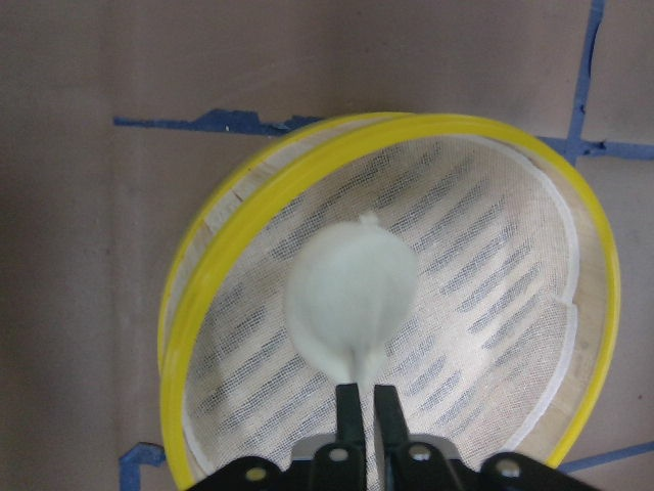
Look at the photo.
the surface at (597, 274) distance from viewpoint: 224 mm.
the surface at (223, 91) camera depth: 208 mm.
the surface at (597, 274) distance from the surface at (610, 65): 136 mm.
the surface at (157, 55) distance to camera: 196 mm.
